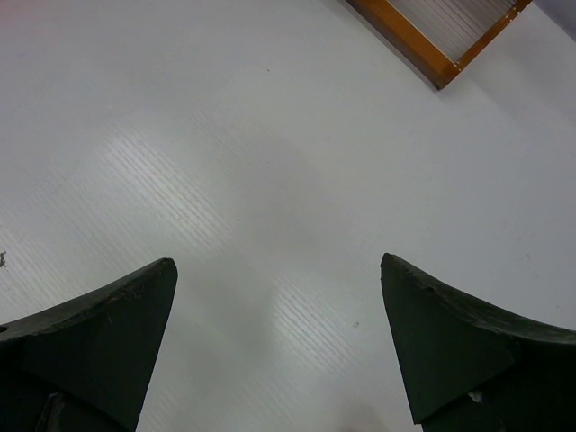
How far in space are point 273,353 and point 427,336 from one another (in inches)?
8.48

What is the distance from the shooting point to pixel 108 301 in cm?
9.6

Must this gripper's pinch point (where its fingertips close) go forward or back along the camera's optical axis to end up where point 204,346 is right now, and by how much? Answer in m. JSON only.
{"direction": "forward", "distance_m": 0.135}

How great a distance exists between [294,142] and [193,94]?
105mm

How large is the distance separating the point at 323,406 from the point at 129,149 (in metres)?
0.27

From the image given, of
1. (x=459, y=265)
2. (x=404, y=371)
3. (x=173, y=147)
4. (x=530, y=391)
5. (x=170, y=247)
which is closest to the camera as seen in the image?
(x=530, y=391)

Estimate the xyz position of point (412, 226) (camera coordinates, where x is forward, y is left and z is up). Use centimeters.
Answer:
(34.3, -11.8, -0.7)

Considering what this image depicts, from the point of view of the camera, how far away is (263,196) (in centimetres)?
32.3

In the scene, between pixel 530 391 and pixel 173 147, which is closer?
pixel 530 391

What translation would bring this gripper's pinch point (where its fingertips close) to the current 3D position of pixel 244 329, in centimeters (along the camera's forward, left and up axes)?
(14.4, 3.2, -7.2)

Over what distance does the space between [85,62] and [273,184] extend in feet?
0.67

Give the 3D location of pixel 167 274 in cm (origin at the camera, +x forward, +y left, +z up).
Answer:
(14.0, 4.8, -2.2)

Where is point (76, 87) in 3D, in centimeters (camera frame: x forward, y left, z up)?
(31.5, 19.1, 11.7)

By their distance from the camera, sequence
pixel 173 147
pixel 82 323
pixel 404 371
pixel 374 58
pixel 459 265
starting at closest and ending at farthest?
pixel 82 323, pixel 404 371, pixel 173 147, pixel 459 265, pixel 374 58

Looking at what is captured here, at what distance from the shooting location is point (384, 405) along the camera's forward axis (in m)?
0.30

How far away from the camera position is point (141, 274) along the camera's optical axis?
118mm

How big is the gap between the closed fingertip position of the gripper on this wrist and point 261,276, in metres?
0.16

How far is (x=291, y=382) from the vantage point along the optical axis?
11.41 inches

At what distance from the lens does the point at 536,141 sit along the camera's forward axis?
1.298 feet

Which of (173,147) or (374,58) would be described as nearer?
(173,147)

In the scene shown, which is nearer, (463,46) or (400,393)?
(400,393)

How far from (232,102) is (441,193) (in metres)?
0.23

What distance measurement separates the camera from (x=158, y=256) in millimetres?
295

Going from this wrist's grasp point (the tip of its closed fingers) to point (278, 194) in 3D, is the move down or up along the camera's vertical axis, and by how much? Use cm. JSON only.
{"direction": "up", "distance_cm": 4.1}

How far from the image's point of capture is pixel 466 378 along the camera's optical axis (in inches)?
3.04

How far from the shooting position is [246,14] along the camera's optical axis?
365mm

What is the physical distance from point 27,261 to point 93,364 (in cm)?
24.6
